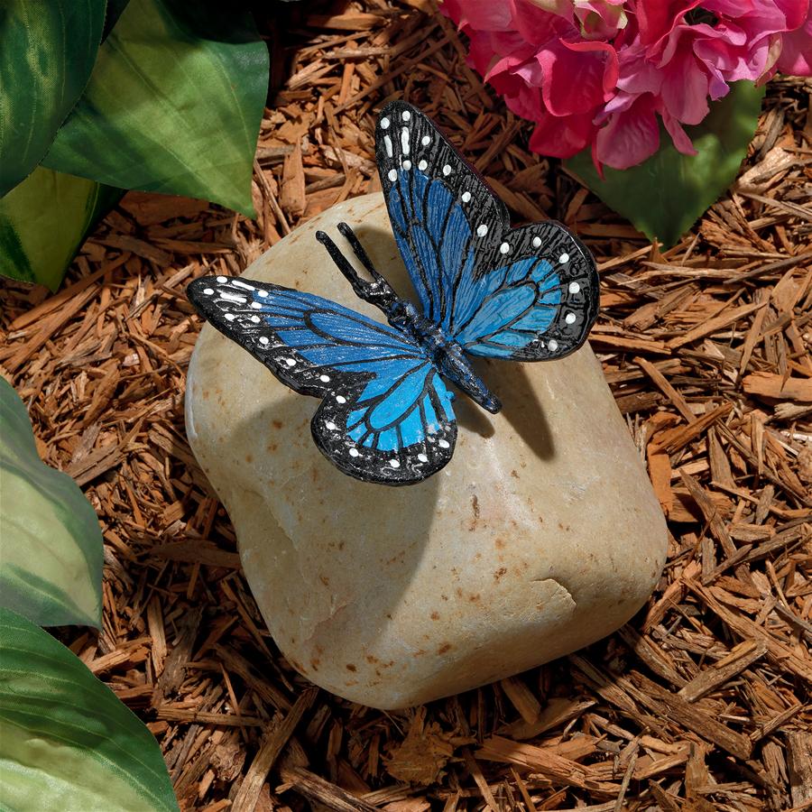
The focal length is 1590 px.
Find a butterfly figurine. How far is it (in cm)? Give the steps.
Pixel: (421, 339)
Edges: (302, 393), (558, 224)
Size in pixels = √((558 - 302)² + (393 - 224)²) = 307 px
Actual size ≈ 8.8 cm
Distance from the camera = focal length · actual size / size in pixels = 1590 · 8.8 / 307 = 45.6 cm
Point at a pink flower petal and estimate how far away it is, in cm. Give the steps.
Pixel: (577, 67)
Edges: (544, 99), (612, 50)
Size in pixels = √((612 - 544)² + (99 - 50)²) = 84 px
Actual size ≈ 2.7 cm
Distance from the camera = focal length · actual size / size in pixels = 1590 · 2.7 / 84 = 51.1 cm
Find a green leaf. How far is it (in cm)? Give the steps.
Pixel: (677, 172)
Edges: (619, 212), (763, 93)
Size in pixels = √((763 - 619)² + (212 - 93)²) = 187 px
Actual size ≈ 6.7 cm
Distance from the camera = focal length · actual size / size in pixels = 1590 · 6.7 / 187 = 57.0 cm
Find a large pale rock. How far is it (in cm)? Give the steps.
Pixel: (438, 538)
Edges: (189, 397), (633, 610)
Size in pixels = √((633 - 189)² + (610 - 397)²) = 492 px
Actual size ≈ 15.4 cm
Distance from the camera = focal length · actual size / size in pixels = 1590 · 15.4 / 492 = 49.8 cm
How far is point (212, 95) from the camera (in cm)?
55.7
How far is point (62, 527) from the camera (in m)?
0.523
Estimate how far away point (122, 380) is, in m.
0.583
